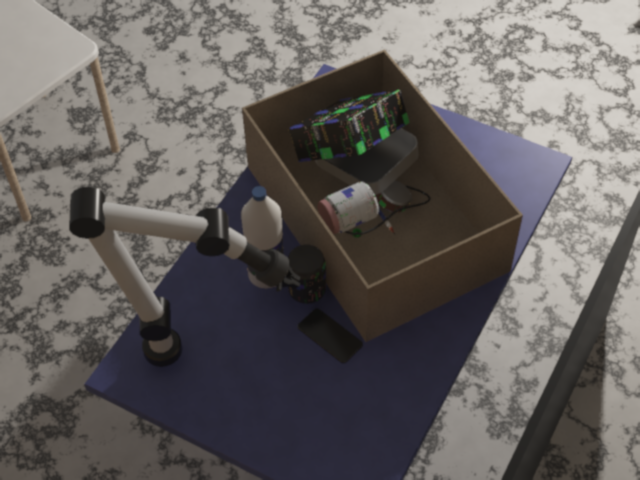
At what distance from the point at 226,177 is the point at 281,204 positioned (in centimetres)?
96.8

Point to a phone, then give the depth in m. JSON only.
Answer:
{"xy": [330, 335], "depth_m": 2.572}

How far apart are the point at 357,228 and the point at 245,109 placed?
39.5 centimetres

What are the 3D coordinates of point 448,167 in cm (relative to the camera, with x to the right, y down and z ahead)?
(31.3, -17.7, 274.5)

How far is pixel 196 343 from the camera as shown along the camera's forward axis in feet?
8.447

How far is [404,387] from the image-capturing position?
8.201 feet

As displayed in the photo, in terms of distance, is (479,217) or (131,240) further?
(131,240)

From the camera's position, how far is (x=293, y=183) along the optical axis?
257.1cm

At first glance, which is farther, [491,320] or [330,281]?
[491,320]

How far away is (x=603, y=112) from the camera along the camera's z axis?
150.37 inches

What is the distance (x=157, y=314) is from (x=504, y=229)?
2.580ft

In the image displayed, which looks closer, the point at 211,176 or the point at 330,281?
the point at 330,281

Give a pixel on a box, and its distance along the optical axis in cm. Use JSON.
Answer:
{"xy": [349, 126], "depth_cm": 259.0}

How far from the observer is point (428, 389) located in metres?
2.496

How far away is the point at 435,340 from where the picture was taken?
101.18 inches

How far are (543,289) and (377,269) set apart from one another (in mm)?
898

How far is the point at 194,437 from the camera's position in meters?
2.435

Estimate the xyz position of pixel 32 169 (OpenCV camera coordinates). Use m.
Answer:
(-0.947, -0.232, 3.708)

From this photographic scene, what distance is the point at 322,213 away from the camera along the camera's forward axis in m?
2.583
